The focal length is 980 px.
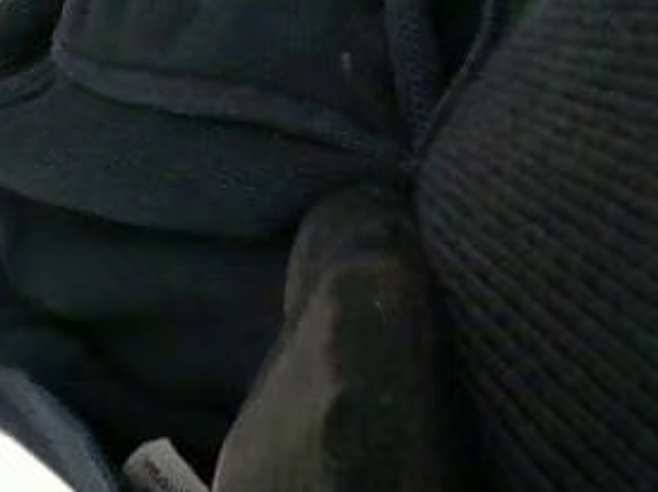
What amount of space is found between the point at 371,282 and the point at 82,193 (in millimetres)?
65

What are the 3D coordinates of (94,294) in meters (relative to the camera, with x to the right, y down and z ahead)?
(-0.032, 0.006, 0.132)

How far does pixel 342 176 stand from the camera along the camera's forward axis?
105mm

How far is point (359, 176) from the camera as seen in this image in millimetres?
104

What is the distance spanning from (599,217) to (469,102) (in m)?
0.023

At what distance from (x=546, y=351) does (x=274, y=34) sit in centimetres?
6.4

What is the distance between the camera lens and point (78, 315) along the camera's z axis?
0.446 feet

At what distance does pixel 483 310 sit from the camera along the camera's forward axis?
2.61 inches

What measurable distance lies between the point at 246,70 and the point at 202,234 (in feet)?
0.066

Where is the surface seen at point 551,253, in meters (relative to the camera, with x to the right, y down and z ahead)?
(0.014, 0.000, 0.063)

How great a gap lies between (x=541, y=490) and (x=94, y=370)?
0.092 m

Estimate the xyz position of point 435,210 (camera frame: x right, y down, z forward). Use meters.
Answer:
(0.008, -0.003, 0.077)

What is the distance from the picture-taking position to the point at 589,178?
6.1cm

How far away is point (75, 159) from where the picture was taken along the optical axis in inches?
4.91

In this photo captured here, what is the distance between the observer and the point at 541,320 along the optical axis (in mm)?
62

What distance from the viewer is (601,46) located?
62mm

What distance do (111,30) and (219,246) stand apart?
35mm

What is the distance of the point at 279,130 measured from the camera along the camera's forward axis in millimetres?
110
